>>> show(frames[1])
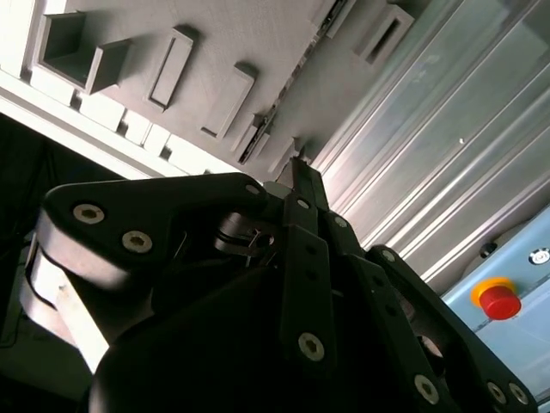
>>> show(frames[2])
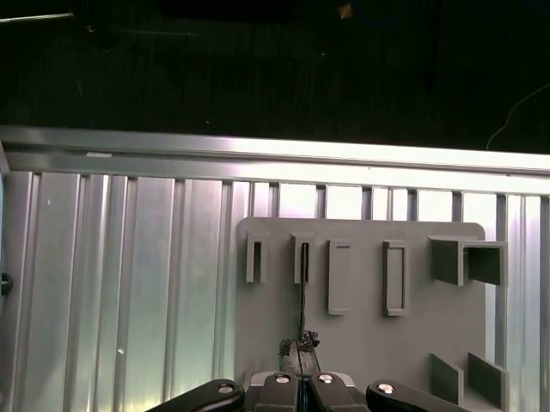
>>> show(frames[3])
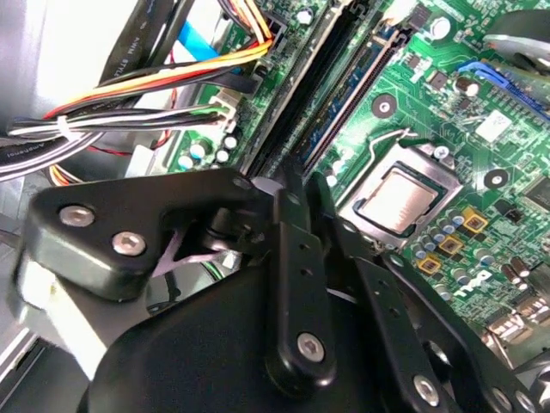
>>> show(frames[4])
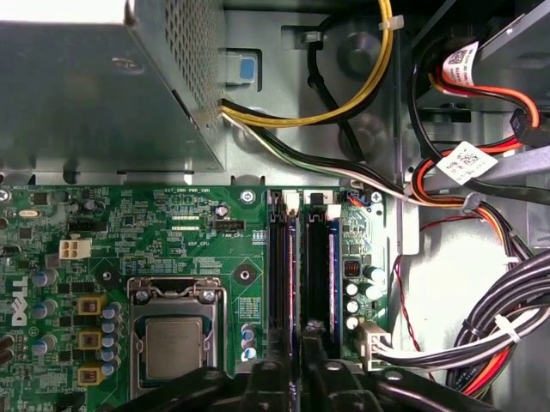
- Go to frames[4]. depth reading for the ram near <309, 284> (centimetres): 18.2
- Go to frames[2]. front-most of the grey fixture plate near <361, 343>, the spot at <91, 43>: grey fixture plate near <361, 343>
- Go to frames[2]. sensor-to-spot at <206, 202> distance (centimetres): 28.5
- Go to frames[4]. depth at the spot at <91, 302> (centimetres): 17.9
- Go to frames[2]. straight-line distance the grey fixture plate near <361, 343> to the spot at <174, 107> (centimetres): 104.6
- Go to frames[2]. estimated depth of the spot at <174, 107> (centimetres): 113.1
